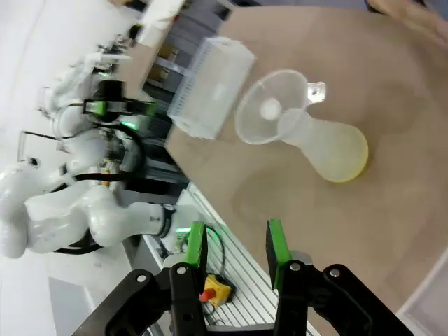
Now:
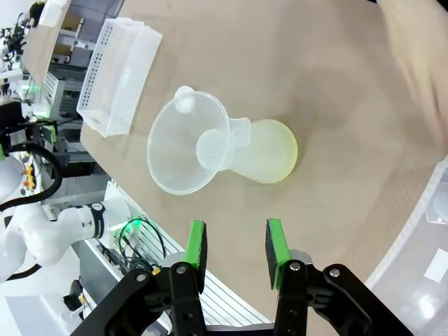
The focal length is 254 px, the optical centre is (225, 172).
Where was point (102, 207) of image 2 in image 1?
[173, 209]
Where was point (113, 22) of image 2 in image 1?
[212, 42]
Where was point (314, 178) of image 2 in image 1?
[381, 181]
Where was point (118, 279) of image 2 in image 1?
hidden
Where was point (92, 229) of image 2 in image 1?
[158, 226]
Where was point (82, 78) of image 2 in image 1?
[173, 102]
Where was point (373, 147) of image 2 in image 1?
[434, 151]
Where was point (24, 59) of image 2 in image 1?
[120, 74]
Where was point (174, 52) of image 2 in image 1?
[265, 70]
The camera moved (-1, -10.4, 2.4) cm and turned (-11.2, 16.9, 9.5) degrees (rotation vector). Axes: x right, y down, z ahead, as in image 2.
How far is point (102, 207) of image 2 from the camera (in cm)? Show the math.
Match in image 1: (173, 209)
Lens distortion: too large to triangulate
Estimated depth ≈ 77.7 cm
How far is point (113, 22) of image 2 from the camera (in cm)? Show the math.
Match in image 1: (212, 42)
Lens distortion: too large to triangulate
Estimated depth ≈ 56.7 cm
